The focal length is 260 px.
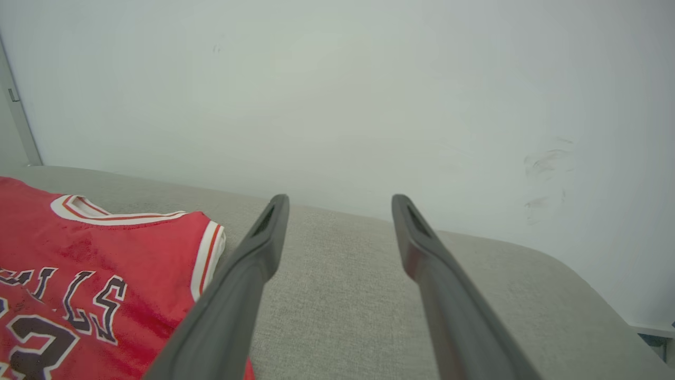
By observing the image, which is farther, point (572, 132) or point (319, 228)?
point (572, 132)

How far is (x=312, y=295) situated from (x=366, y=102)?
0.422 m

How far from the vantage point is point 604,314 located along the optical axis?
1.029ft

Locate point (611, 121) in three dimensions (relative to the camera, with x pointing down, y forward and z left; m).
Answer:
(-0.136, 0.496, -0.562)

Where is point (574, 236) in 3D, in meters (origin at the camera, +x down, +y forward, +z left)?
(0.117, 0.599, -0.576)

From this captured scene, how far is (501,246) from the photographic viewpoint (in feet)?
1.454

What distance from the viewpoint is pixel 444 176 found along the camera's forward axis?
1.937ft

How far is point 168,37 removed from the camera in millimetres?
565

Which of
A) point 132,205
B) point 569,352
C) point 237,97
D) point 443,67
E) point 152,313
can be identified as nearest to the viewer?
point 152,313

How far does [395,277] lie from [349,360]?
0.122 meters

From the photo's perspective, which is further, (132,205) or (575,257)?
(575,257)

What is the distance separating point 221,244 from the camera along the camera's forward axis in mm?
296

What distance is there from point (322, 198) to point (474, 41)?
1.522 feet

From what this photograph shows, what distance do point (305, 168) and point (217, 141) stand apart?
232 mm

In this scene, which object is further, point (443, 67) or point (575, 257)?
point (575, 257)

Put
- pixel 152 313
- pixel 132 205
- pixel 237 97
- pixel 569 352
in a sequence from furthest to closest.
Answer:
pixel 237 97 > pixel 132 205 > pixel 569 352 > pixel 152 313

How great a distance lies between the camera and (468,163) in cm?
57.1

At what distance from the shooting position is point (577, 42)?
457mm

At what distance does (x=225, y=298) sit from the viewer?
2.66 inches

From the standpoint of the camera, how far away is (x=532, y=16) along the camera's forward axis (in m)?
0.454

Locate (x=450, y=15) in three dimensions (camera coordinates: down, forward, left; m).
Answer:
(-0.327, 0.475, -0.216)

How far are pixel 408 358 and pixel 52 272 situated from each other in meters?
0.337

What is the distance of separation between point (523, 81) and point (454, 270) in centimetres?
59.1
